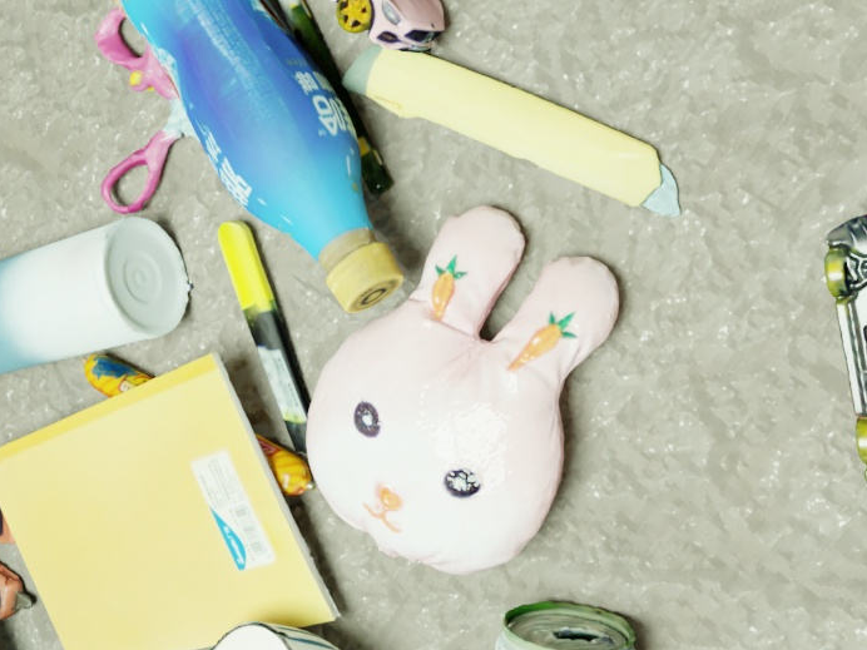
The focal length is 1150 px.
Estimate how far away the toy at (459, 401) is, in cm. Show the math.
Opposite edges: (517, 220), (361, 532)
Actual size across the view ≈ 15.2 cm
Size in the image = √((517 - 361)² + (532 - 220)²) = 349 px
Distance = focal length × actual size / size in the image = 1150 × 15.2 / 349 = 50.1 cm
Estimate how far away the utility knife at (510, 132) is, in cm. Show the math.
Opposite edges: (351, 63), (678, 189)
Actual size across the view ≈ 14.9 cm
Size in the image = √((678 - 351)² + (189 - 63)²) = 350 px
Distance = focal length × actual size / size in the image = 1150 × 14.9 / 350 = 49.0 cm
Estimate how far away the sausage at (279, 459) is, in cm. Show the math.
Opposite edges: (84, 360), (312, 485)
Actual size across the view ≈ 13.7 cm
Size in the image = √((312 - 84)² + (485 - 360)²) = 260 px
Distance = focal length × actual size / size in the image = 1150 × 13.7 / 260 = 60.6 cm
